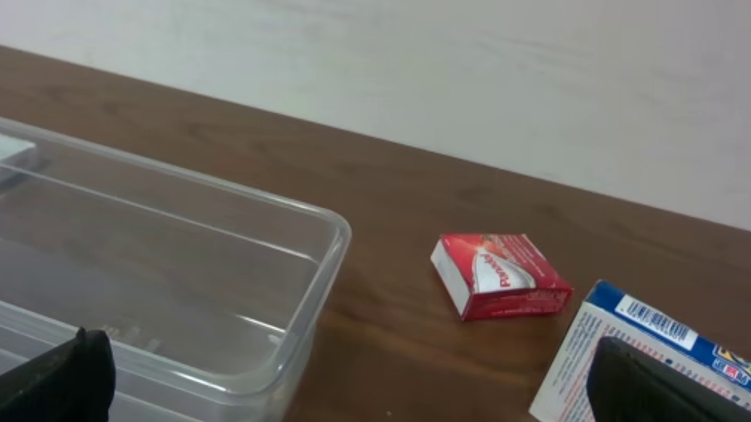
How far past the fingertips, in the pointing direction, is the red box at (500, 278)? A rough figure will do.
0.22 metres
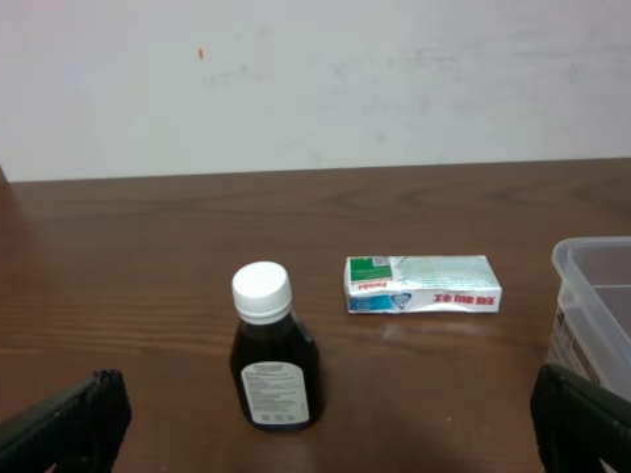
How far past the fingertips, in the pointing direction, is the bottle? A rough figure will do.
0.11 metres
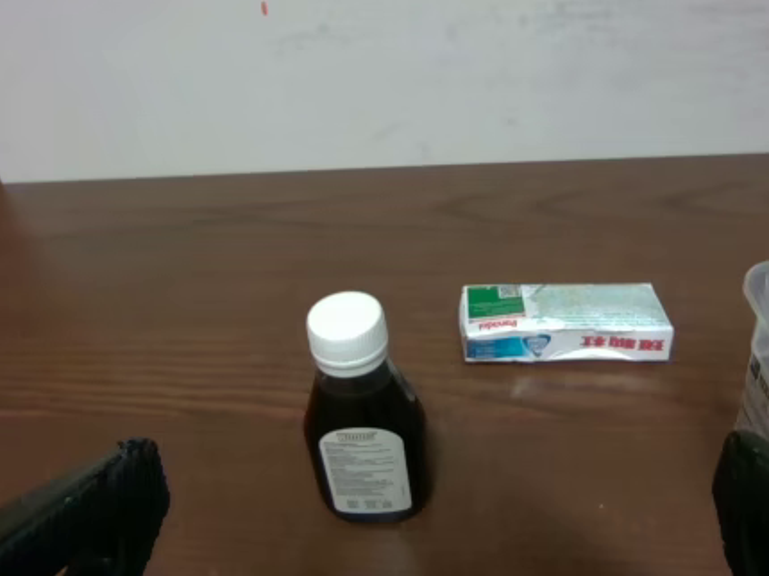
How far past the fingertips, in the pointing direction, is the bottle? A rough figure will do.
0.11 metres
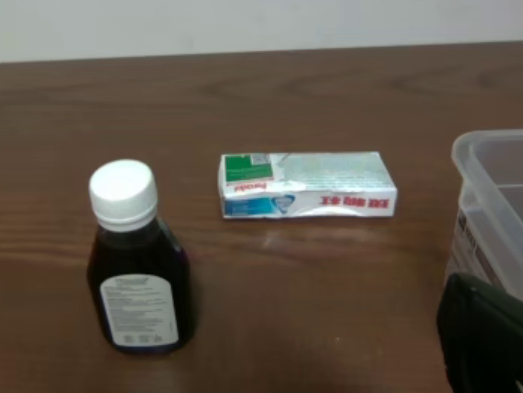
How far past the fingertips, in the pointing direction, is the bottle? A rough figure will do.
0.11 metres
